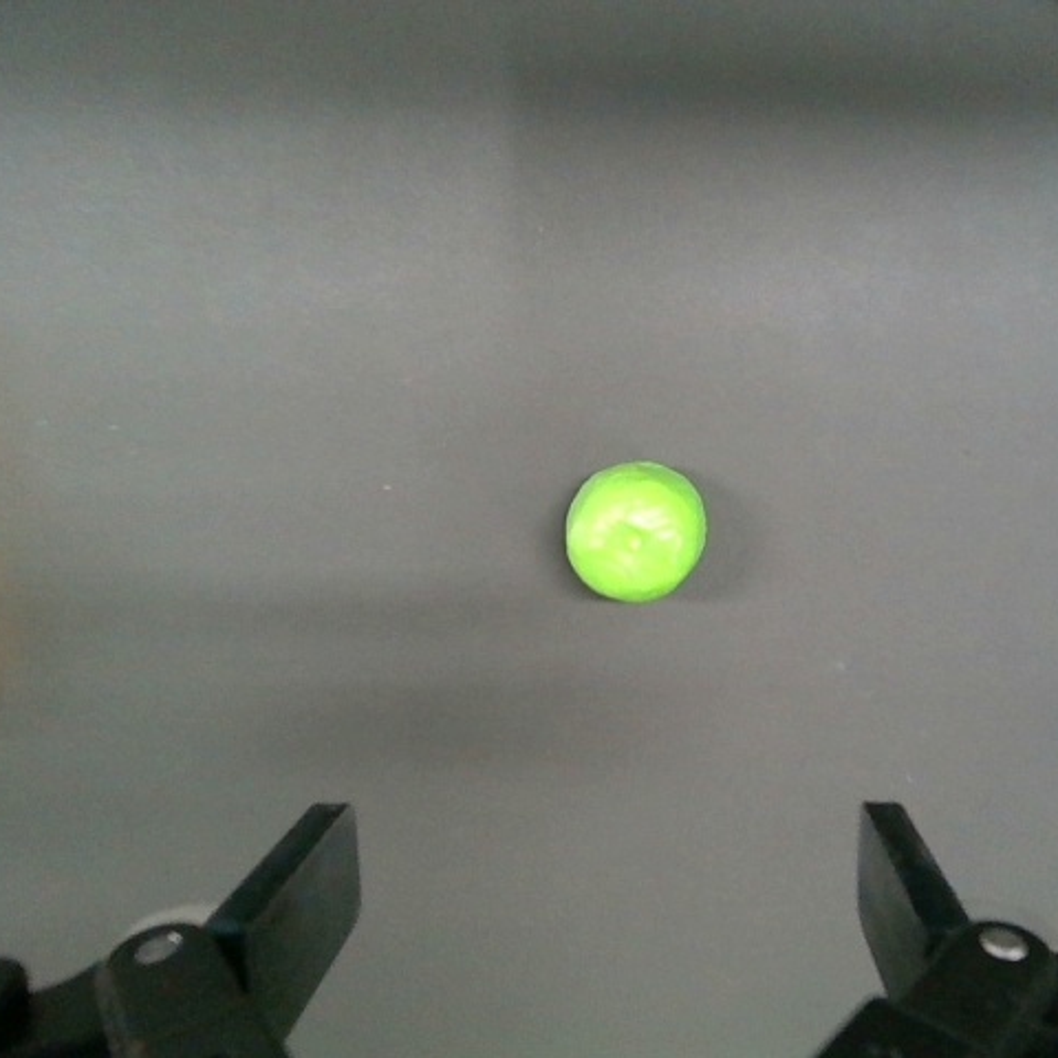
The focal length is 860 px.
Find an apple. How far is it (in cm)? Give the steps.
Position in the image: (638, 532)
Edge pixels: (565, 532), (706, 532)
Apparent size = 706 - 565 = 141 px
Actual size ≈ 7.5 cm
Depth = focal length · actual size / apparent size = 860 · 7.5 / 141 = 45.7 cm
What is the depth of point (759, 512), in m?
0.504
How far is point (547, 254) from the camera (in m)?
0.478
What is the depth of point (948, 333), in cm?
48.4
